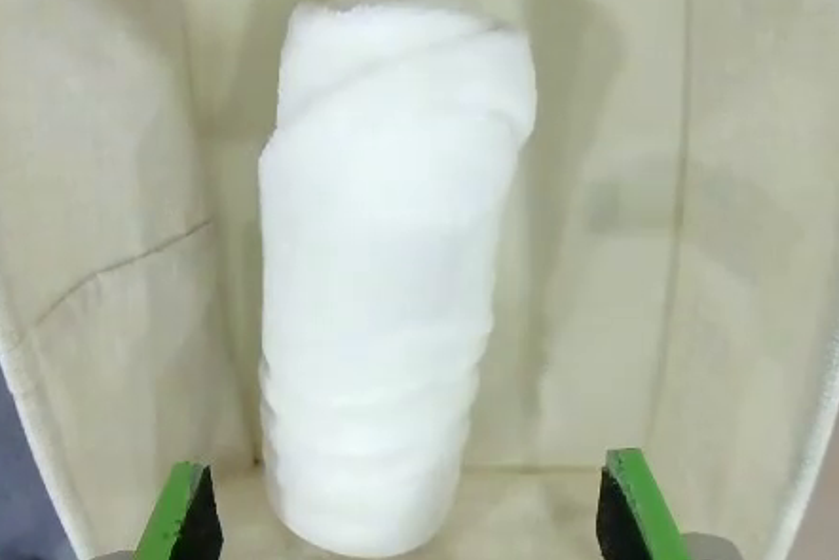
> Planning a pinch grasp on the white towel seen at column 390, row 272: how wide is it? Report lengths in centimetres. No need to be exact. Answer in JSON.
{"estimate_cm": 8}
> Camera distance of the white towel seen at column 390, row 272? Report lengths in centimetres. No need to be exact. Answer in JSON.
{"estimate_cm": 21}
